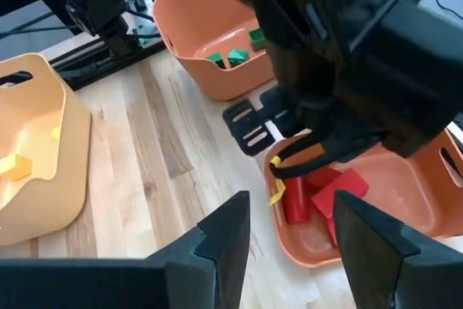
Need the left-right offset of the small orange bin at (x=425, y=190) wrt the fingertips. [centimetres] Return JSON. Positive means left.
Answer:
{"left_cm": -19.3}
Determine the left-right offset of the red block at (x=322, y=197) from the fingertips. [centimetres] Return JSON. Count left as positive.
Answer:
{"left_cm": -6.3}
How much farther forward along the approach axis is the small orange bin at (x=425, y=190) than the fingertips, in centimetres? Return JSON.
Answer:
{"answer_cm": 21.3}
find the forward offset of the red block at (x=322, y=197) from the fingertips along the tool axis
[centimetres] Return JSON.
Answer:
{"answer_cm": 20.5}
